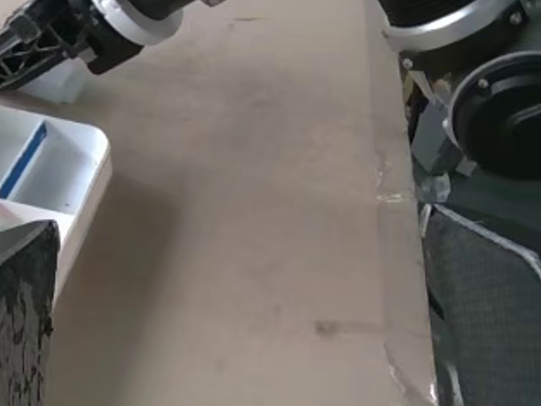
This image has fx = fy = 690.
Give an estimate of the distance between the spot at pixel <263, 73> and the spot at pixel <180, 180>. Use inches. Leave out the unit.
4.6
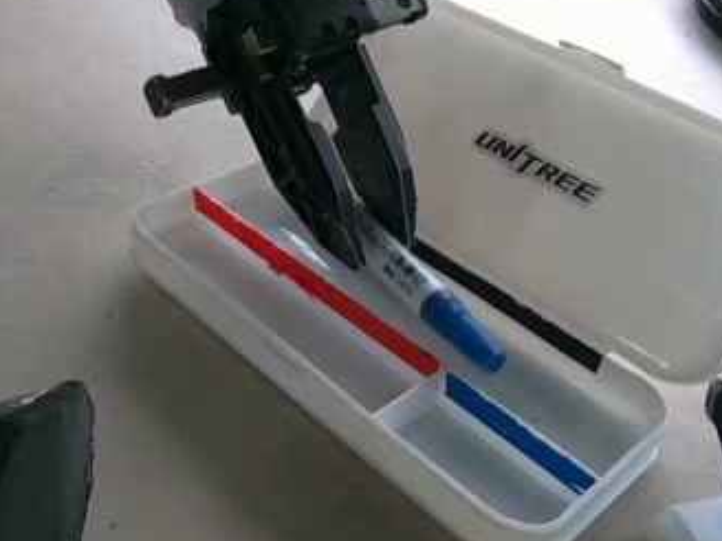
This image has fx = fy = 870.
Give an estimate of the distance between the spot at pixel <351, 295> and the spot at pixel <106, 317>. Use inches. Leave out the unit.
3.5
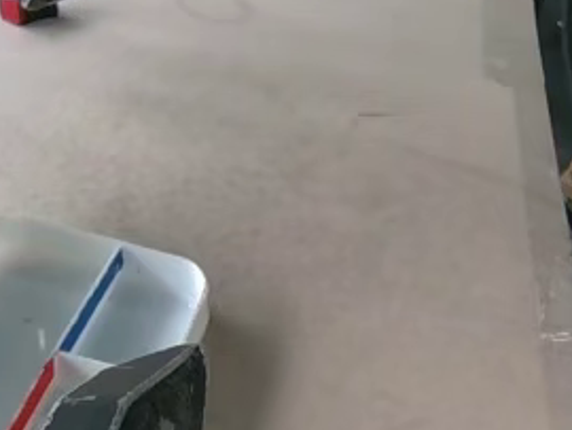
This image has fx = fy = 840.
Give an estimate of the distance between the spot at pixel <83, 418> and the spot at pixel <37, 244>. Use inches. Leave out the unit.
9.6
